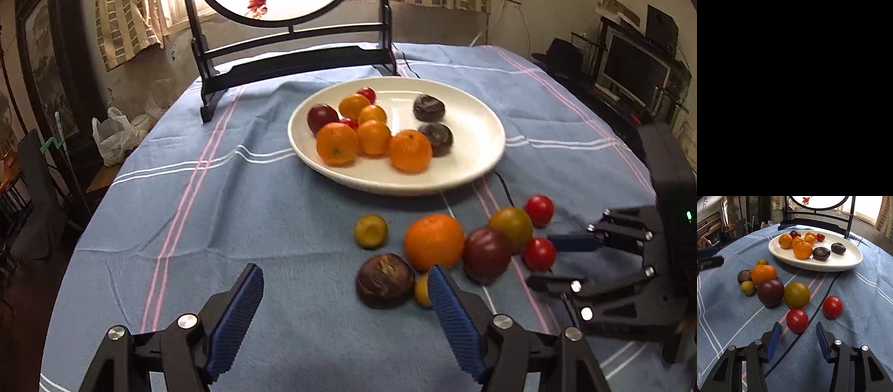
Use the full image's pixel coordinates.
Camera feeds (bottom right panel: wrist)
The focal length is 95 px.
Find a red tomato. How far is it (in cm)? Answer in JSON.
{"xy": [797, 320], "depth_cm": 10.9}
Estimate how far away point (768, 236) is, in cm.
33.0
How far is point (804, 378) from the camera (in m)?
0.084
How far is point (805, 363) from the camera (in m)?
0.096
